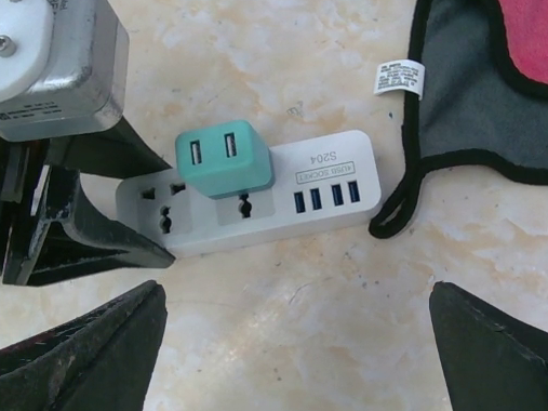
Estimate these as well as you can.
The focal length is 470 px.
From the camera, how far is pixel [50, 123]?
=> 16.5 cm
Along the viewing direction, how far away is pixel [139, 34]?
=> 35.4 cm
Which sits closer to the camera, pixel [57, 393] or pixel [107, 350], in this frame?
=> Pixel [57, 393]
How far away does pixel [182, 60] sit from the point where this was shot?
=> 34.1 cm
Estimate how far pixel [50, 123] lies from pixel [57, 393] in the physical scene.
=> 10.6 cm
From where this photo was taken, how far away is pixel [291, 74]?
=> 31.9 cm
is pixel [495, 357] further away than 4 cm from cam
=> Yep
